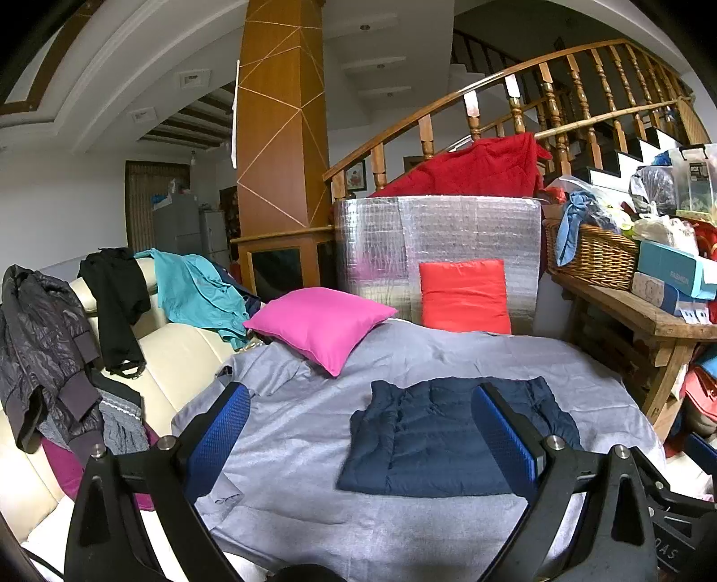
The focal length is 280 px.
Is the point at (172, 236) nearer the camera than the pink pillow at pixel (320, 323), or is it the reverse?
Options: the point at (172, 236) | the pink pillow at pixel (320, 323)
the pink pillow at pixel (320, 323)
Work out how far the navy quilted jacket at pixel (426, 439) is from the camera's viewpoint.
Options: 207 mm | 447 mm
447 mm
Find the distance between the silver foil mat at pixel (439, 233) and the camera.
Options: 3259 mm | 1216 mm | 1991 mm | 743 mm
1216 mm
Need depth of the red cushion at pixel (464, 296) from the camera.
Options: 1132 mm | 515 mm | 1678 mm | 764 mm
1132 mm
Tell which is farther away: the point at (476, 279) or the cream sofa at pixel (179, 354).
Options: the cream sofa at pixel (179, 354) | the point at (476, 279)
the point at (476, 279)
